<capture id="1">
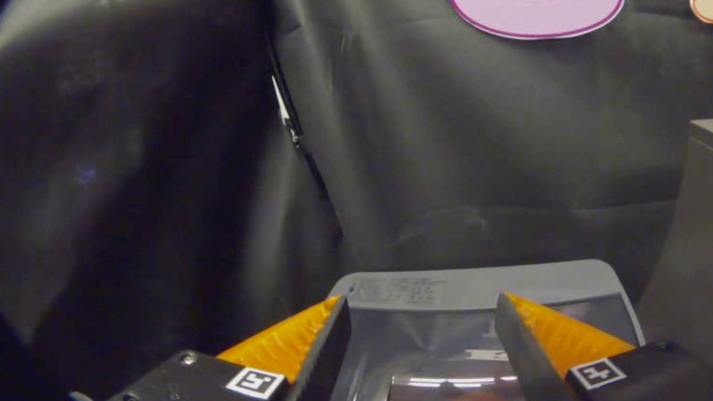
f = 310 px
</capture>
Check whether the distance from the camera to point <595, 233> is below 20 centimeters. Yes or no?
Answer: No
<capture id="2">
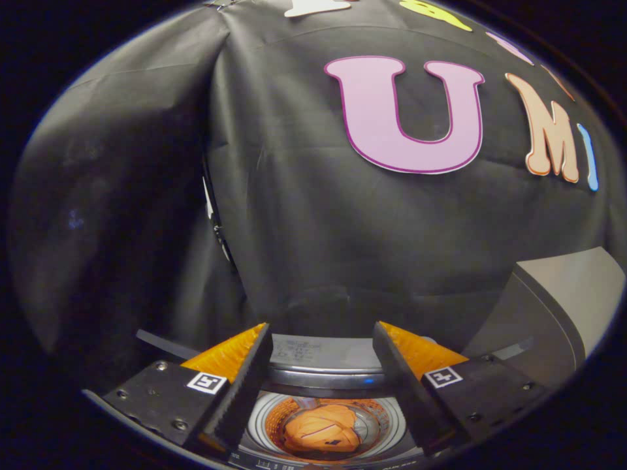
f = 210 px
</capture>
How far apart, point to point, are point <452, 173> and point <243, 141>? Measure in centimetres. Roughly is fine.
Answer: Roughly 29 centimeters
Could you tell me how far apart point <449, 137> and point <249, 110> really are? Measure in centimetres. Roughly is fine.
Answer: Roughly 28 centimeters
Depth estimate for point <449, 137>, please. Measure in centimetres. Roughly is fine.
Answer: Roughly 21 centimeters
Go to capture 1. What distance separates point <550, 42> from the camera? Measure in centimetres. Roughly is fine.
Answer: Roughly 20 centimeters
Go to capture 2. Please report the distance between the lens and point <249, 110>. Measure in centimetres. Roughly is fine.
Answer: Roughly 25 centimeters
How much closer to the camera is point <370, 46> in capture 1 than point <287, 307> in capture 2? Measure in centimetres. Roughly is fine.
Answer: 10 centimeters
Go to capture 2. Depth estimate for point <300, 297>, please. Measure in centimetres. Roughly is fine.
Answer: Roughly 36 centimeters
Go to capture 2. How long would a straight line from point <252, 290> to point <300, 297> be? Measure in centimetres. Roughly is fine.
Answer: Roughly 9 centimeters
